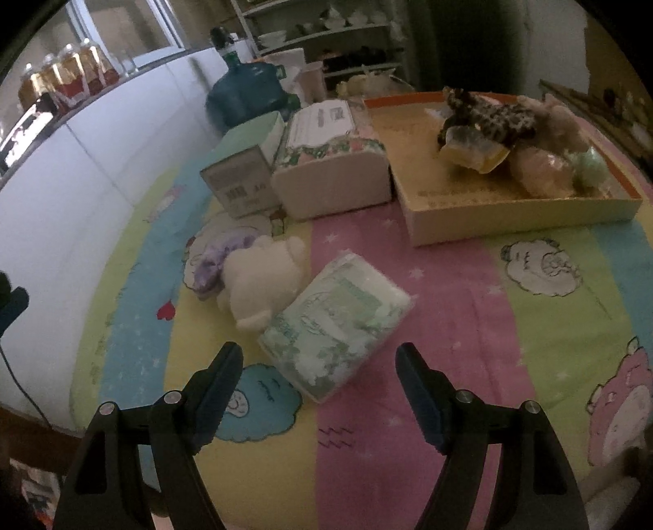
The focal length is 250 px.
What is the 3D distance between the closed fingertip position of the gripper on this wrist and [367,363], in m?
0.027

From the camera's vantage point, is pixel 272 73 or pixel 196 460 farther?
pixel 272 73

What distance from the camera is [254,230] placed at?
219 mm

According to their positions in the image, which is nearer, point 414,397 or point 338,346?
point 414,397

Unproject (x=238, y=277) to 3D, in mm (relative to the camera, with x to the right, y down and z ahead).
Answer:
(-50, -1, 147)

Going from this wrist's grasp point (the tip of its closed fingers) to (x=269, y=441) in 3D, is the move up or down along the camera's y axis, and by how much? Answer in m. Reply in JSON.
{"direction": "down", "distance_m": 0.058}

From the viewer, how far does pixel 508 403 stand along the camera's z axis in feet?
0.311

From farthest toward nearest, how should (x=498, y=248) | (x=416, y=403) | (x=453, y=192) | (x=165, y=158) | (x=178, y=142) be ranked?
(x=178, y=142) > (x=165, y=158) > (x=453, y=192) > (x=498, y=248) > (x=416, y=403)

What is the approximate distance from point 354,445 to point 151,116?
2.444 feet

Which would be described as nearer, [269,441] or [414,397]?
[414,397]

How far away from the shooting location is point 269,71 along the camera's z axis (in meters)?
0.650

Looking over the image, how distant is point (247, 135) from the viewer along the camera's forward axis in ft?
0.642

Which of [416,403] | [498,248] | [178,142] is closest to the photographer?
[416,403]

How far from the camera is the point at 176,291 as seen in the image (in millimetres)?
210

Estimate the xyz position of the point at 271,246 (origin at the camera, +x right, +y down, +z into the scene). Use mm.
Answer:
(-31, -21, 153)

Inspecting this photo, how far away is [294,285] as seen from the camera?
138 millimetres

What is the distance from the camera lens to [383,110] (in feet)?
0.865

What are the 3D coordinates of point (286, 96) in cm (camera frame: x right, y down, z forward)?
(-13.2, -69.0, 76.1)

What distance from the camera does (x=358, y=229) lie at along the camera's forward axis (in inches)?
7.29

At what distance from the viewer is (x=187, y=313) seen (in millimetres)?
192

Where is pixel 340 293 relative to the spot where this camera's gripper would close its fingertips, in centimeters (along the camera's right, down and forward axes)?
(0.9, -2.9, 0.4)

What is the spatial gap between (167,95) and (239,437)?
81.8cm

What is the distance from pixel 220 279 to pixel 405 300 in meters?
0.119

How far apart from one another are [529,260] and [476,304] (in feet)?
0.190

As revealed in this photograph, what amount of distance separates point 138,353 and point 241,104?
0.869 meters

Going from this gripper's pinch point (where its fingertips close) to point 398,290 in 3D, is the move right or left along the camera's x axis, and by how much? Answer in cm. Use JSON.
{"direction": "right", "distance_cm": 4.0}

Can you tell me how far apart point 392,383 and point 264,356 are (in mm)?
81
